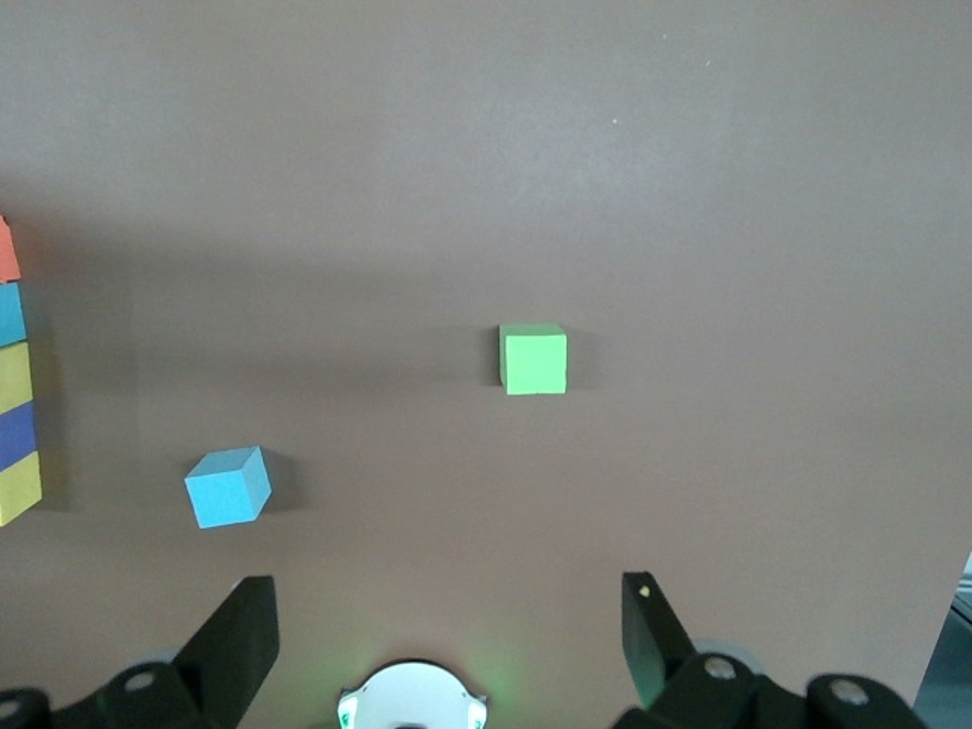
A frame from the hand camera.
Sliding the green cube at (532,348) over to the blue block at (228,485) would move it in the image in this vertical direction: down.
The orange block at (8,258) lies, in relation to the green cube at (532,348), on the left side of it in the image.
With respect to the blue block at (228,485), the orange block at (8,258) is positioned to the left in the frame.
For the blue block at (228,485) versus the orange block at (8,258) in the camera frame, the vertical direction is down.
